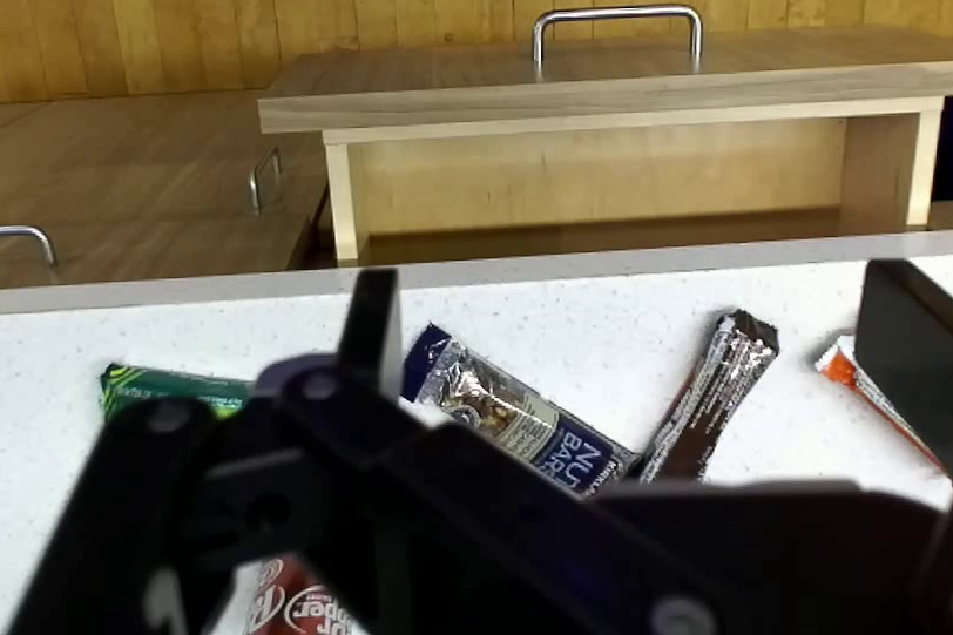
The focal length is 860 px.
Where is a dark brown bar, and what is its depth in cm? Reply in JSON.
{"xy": [707, 394], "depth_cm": 46.1}
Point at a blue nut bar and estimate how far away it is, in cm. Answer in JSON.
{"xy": [521, 412], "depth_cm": 47.2}
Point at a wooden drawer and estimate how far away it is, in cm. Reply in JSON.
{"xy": [639, 82], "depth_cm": 47.7}
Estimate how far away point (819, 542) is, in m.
0.09
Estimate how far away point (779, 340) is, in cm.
48.2
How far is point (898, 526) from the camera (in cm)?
8.9
